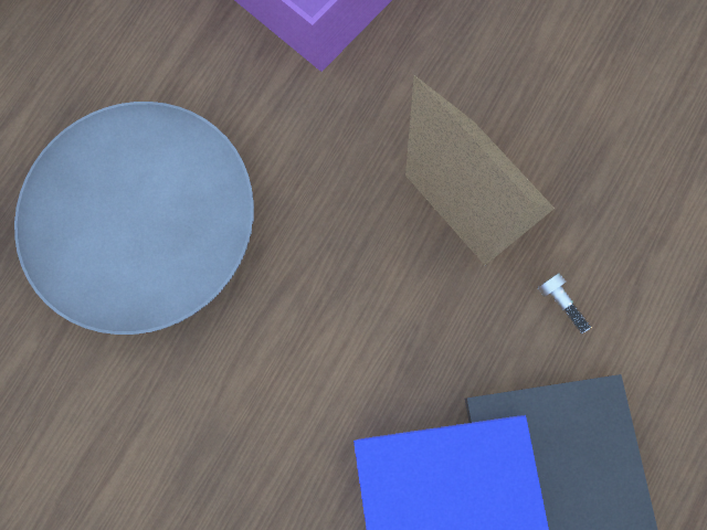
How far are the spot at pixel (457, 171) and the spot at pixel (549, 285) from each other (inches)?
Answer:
4
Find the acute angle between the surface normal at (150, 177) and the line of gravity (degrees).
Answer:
0
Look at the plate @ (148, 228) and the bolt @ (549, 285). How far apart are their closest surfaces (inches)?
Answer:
7
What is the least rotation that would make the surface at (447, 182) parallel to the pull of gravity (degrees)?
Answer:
0
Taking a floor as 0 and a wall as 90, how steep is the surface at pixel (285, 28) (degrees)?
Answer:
90
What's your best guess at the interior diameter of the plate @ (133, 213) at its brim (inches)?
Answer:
6
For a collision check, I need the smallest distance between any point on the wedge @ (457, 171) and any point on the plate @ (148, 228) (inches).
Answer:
4
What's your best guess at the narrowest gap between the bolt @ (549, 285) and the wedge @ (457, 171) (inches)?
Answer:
1
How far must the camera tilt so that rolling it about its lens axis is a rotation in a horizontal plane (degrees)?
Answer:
12
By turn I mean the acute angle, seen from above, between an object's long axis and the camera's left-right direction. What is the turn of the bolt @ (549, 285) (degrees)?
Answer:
56
